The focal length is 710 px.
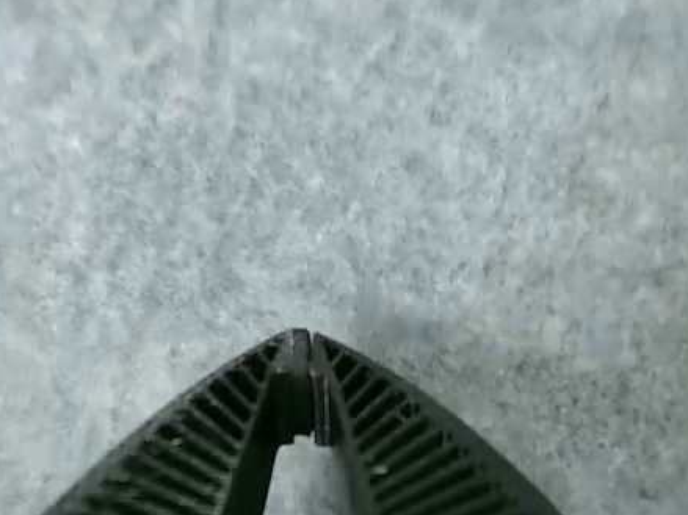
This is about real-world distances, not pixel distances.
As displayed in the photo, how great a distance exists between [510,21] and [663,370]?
3.17 inches

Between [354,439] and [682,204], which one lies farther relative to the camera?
[682,204]

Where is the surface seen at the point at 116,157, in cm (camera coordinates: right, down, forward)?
(-5.4, -2.4, 16.7)

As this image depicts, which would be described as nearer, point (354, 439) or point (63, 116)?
point (354, 439)

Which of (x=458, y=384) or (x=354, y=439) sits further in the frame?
(x=458, y=384)

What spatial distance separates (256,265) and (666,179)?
0.287 feet

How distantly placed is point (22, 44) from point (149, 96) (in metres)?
0.038

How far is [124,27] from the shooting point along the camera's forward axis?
174 millimetres

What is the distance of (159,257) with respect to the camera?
16.1 centimetres

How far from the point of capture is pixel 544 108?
153 mm

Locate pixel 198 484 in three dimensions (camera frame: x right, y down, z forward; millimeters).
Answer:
(-18, 29, 91)

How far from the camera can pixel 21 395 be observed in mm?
159

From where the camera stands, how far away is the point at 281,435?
121mm

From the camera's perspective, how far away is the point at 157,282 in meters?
0.160

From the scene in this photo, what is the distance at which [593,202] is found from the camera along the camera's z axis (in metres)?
0.148

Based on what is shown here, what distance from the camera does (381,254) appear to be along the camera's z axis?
0.153 meters

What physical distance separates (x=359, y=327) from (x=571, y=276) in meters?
0.044

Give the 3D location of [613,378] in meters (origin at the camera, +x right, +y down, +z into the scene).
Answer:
(0.052, 0.023, 0.140)

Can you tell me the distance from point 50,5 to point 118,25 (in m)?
0.020

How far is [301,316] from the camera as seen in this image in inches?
6.02

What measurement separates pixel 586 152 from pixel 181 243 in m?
0.090
